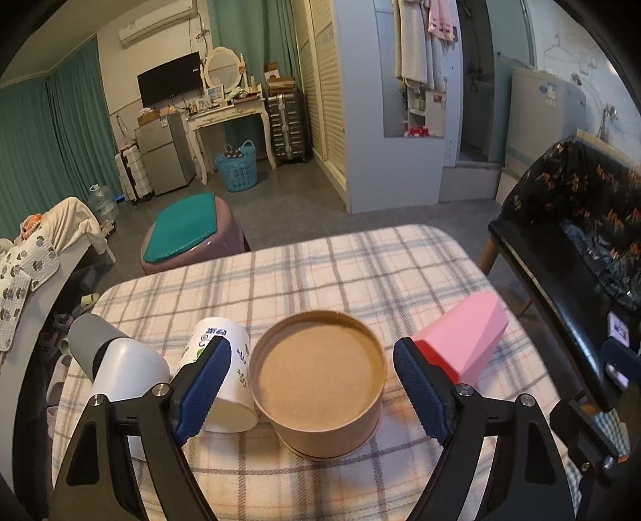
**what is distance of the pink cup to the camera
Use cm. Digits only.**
14.4

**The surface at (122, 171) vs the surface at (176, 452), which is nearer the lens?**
surface at (176, 452)

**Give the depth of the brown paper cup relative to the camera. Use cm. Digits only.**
11.7

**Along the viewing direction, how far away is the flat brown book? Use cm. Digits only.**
not in view

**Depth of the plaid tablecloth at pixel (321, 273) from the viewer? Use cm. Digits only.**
29.6

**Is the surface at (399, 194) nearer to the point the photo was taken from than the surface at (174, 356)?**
no

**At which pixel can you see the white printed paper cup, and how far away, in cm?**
(236, 388), 14.4 centimetres

